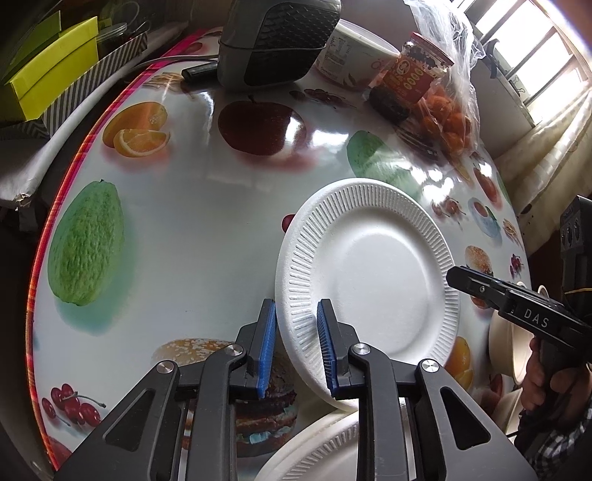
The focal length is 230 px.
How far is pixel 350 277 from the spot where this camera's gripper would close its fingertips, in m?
0.05

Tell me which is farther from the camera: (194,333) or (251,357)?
(194,333)

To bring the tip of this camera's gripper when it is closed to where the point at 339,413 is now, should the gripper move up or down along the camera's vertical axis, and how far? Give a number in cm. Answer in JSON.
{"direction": "down", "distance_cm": 6.5}

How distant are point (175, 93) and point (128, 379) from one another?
0.25 m

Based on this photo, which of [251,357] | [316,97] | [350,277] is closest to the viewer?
[251,357]

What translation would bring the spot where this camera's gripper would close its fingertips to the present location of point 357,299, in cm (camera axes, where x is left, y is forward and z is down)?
(-4.3, 1.8, 0.0)

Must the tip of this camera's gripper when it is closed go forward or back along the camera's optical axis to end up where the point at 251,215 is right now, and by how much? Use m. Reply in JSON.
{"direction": "forward", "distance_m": 0.021}

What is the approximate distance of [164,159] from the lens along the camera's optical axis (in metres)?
0.14

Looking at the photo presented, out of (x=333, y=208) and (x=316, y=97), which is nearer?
(x=333, y=208)

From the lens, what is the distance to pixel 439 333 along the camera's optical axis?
15.6 centimetres

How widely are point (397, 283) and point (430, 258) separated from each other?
48 mm

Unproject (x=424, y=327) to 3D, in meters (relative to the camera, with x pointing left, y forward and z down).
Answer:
(-0.108, 0.159, 0.065)

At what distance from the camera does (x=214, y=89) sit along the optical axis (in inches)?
7.22

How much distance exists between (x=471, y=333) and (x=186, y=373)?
268 millimetres

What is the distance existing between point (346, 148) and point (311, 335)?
176 millimetres

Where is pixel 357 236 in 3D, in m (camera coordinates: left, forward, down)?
(-0.046, 0.162, -0.009)

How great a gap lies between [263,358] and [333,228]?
0.10 metres

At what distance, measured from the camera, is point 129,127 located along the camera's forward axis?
0.14m

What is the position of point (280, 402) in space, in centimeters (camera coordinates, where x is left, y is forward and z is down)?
(0.9, 11.7, 9.5)

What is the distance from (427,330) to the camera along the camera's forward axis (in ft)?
0.52

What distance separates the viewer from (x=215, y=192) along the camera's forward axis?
149 millimetres

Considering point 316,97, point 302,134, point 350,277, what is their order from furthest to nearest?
point 316,97 → point 302,134 → point 350,277

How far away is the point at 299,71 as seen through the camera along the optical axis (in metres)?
0.20

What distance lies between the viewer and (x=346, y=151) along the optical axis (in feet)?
0.67

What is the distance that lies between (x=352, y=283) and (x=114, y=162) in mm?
205

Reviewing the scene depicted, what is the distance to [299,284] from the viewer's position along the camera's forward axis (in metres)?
0.13

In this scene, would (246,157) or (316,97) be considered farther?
(316,97)
